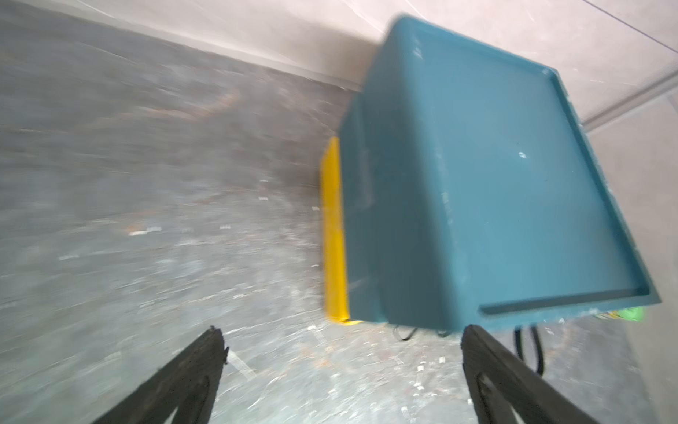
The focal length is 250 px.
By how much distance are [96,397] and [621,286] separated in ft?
1.423

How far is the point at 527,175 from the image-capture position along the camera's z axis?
0.575ft

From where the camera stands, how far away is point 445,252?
131mm

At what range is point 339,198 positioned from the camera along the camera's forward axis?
0.932ft

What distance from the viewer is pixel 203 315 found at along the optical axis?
0.904 ft

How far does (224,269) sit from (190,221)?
2.71 inches

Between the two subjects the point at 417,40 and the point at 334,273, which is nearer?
the point at 417,40

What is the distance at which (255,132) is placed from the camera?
0.366 metres

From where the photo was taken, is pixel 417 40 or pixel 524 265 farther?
pixel 417 40

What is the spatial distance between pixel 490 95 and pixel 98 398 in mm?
422

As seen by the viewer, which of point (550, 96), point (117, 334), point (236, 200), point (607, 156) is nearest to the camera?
point (550, 96)

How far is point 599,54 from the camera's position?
443 millimetres

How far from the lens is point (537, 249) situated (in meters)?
0.155

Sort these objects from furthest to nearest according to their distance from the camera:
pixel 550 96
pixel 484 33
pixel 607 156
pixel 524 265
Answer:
pixel 607 156 > pixel 484 33 > pixel 550 96 > pixel 524 265

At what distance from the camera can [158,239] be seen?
0.284 metres

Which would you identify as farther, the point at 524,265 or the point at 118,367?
the point at 118,367

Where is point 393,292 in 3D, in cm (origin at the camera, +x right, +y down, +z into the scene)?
(3.8, 5.3, 17.5)

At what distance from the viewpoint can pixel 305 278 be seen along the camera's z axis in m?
0.321

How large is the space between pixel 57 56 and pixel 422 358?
0.598m

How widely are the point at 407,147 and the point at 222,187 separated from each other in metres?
0.257

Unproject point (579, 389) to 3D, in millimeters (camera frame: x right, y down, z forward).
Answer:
(389, 269, 400)

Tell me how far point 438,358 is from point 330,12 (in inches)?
19.87

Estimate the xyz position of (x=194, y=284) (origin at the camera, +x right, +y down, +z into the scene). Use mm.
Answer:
(-163, 76, 282)
